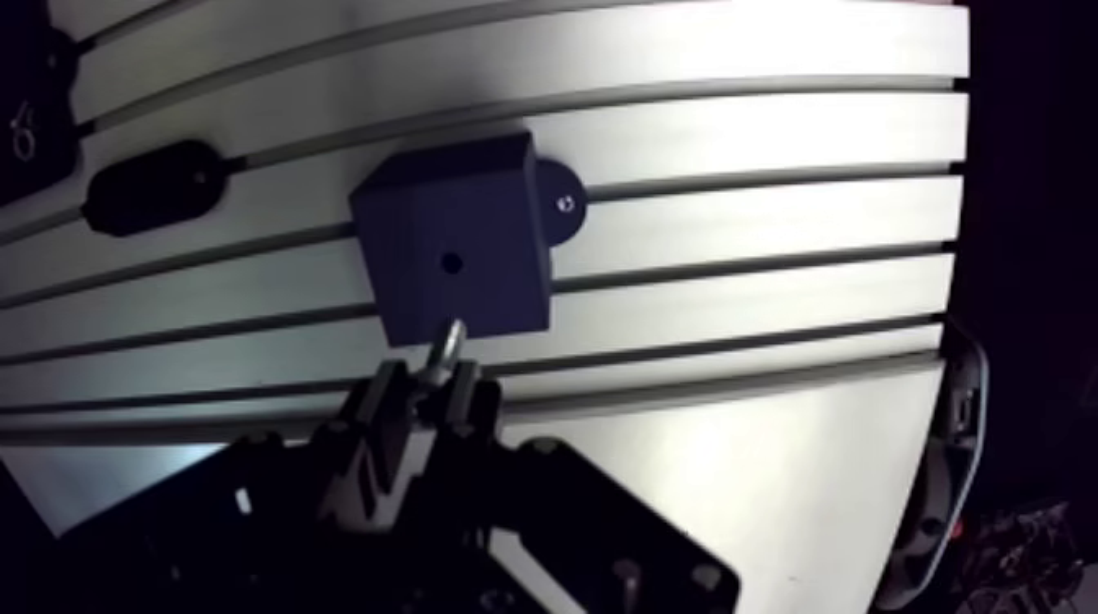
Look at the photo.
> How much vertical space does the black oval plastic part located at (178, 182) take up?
0.7 inches
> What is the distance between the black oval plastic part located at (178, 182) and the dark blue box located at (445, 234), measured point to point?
6.9 inches
